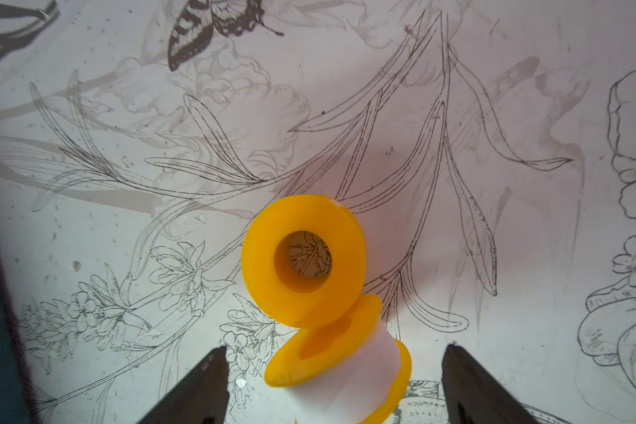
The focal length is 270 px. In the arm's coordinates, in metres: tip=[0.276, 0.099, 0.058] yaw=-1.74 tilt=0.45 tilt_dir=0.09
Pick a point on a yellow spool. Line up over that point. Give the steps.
Yellow spool: at (303, 302)
Where the gripper would land: (337, 364)
Error right in the image ≈ -0.019 m
Error up in the image ≈ 0.011 m
Image right, in the arm's axes = (cos(yaw), sin(yaw)) = (cos(-1.74), sin(-1.74)) = (-0.168, -0.986)
Image up, in the arm's axes = (-sin(yaw), cos(yaw)) = (0.986, -0.168)
Move = error right * image right + error up * image up = -0.019 * (-0.168, -0.986) + 0.011 * (0.986, -0.168) = (0.014, 0.017) m
Goal = tip + move = (0.276, 0.099) + (0.014, 0.017) = (0.290, 0.116) m
Length of the move = sqrt(0.014^2 + 0.017^2) = 0.022 m
Lined up before the move (within 0.02 m)? 0.022 >= 0.02, so no
